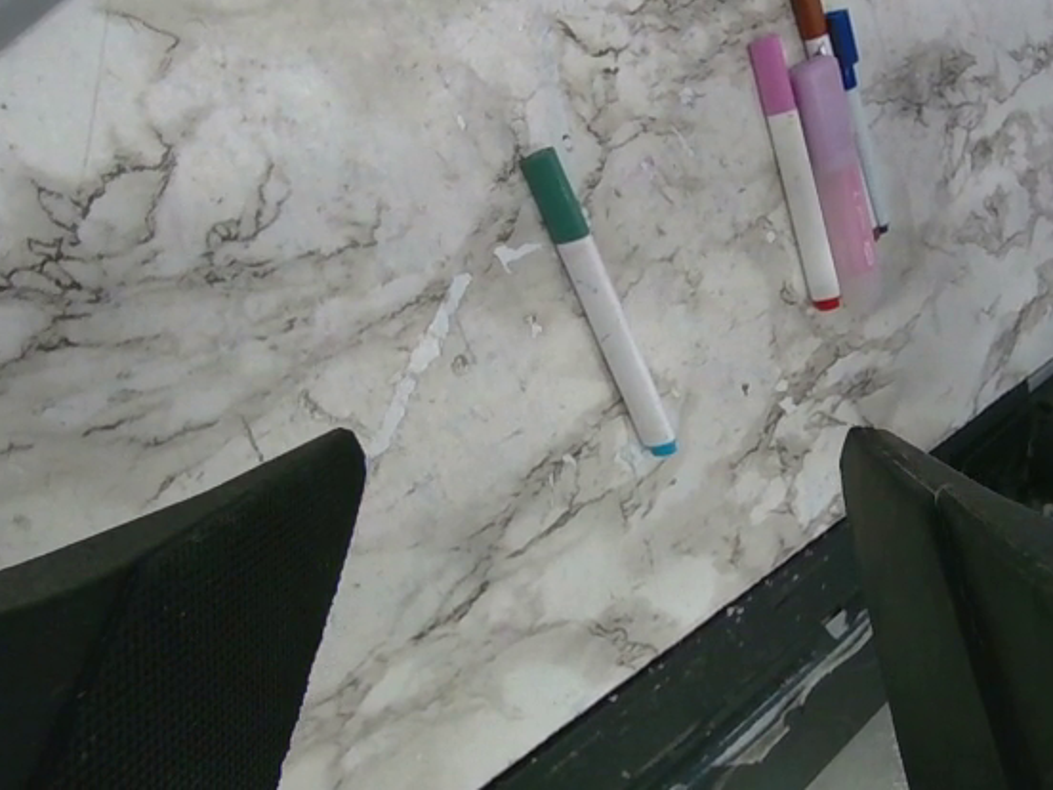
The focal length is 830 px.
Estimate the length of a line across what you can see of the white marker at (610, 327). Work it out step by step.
Physical span ≈ 12.1 cm
Edge pixels: (535, 151), (665, 454)
Apparent span = √((665 − 535)² + (454 − 151)²) = 330 px
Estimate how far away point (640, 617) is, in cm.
32.8
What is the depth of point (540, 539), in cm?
29.1
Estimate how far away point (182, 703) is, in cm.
8.9
